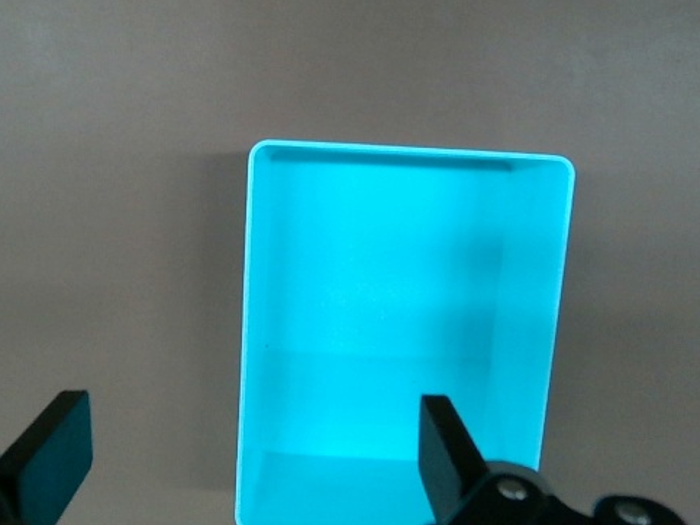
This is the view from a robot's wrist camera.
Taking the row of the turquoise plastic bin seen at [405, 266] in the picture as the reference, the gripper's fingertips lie below it.
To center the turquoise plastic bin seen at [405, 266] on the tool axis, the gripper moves 11.4cm to the right and 4.1cm down.
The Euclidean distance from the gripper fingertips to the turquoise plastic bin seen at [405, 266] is 37.4cm.
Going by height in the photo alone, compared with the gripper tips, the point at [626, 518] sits lower.
